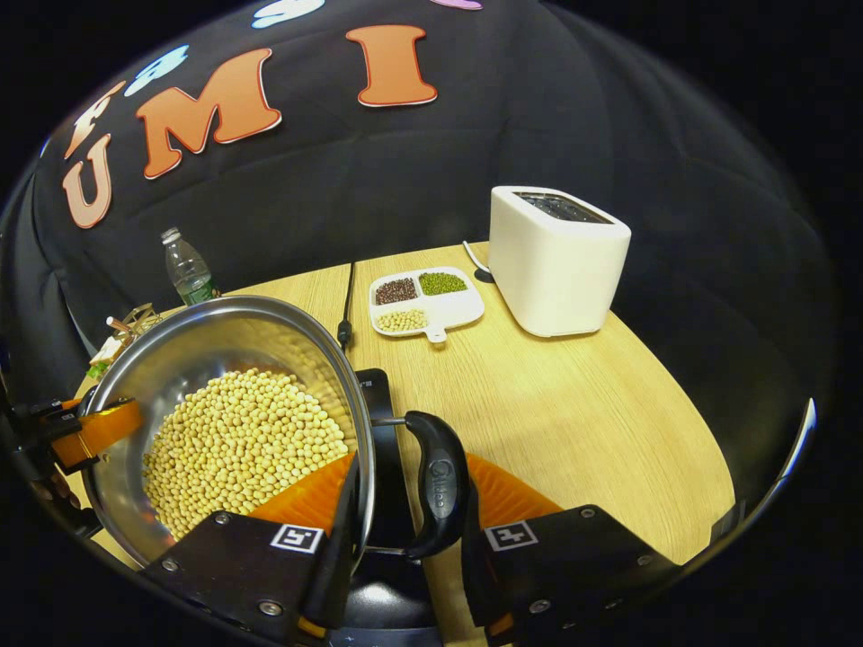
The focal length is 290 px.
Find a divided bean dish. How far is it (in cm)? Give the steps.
Location: (425, 301)
Endpoints: (368, 313), (482, 299)
Size in the image = √((482 − 368)² + (313 − 299)²) = 115 px
Actual size ≈ 15.4 cm
Depth = focal length × actual size ÷ size in the image = 290 × 15.4 ÷ 115 = 38.8 cm
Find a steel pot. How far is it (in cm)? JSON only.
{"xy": [209, 341], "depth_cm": 20.5}
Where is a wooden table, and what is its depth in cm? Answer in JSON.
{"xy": [587, 404], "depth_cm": 22.5}
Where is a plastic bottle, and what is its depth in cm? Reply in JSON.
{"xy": [187, 268], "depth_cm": 33.3}
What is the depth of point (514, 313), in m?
0.324
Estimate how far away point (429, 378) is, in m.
0.292
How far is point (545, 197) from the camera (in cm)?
32.0
